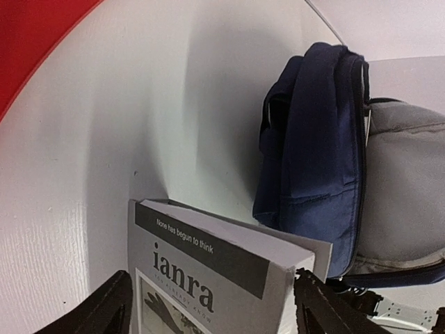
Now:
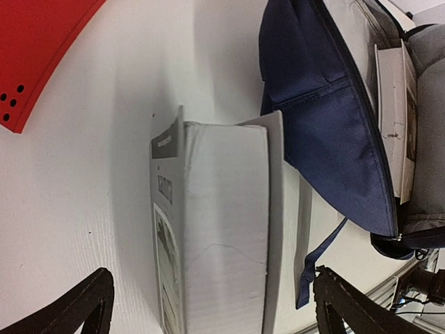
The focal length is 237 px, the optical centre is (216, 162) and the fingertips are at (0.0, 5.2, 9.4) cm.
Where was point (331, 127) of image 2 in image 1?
[326, 217]
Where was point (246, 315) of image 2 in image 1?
out of view
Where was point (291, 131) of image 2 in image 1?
[297, 220]
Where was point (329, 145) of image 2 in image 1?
[320, 230]
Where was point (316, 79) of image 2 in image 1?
[331, 182]
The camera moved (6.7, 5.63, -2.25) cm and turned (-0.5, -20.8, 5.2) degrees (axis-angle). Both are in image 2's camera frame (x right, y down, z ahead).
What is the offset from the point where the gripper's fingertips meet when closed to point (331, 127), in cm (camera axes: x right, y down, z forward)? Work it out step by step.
Match in image 1: (326, 217)
Lens distortion: large, but it has little effect on this depth
Corrected for the turn = (326, 217) rotated by (0.5, 20.8, -5.2) degrees = (465, 213)
Shift in x = 465 - 331 = 134 px
Pixels from centre = 465 - 216 = 249 px
Depth = (focal length * move right - pixels from centre * move ahead) / shift = (237 * 6.7 - 249 * (-2.25)) / 134 = (1587.9 - (-560.25)) / 134 = 2148.15 / 134 = 16.0 cm
Right of the camera ≈ 8.5 cm
Down from the camera ≈ -2.6 cm
From the fingertips = (right, down, depth) - fingertips = (8.5, -2.6, 16.0) - (0.0, 5.2, 9.4) = (8.5, -7.8, 6.6) cm
Between the fingers? no
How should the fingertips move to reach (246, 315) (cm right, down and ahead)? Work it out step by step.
Match in image 1: out of view, so can't triangulate
Estimated depth ≈ 9.9 cm
Right of the camera ≈ 1.5 cm
Down from the camera ≈ 7.5 cm
From the fingertips = (right, down, depth) - fingertips = (1.5, 7.5, 9.9) - (0.0, 5.2, 9.4) = (1.5, 2.3, 0.5) cm
Between the fingers? no
